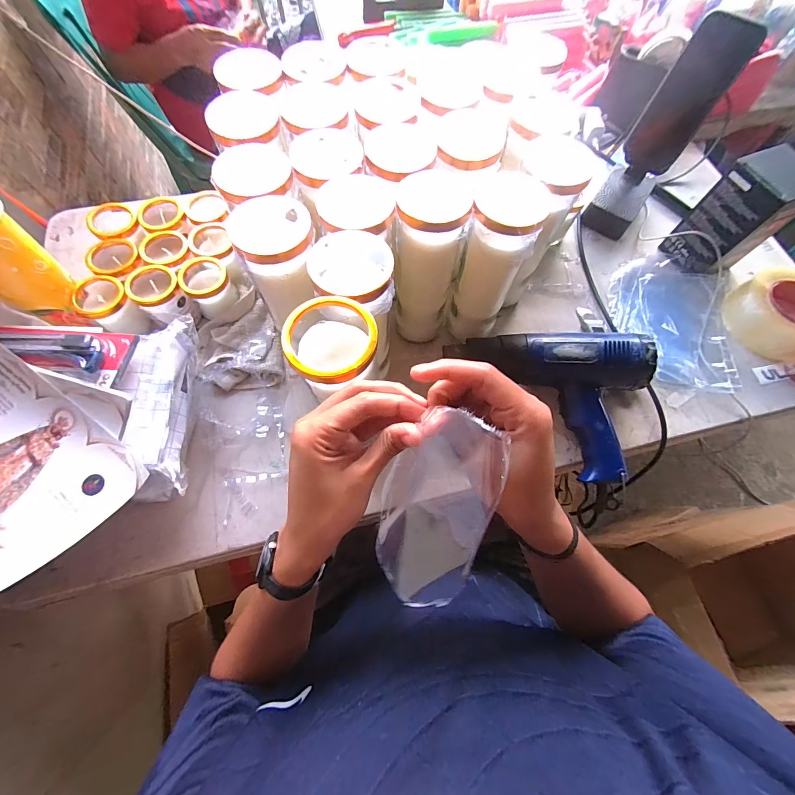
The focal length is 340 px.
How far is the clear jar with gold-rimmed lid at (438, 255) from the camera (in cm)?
41.2
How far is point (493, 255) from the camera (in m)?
0.38
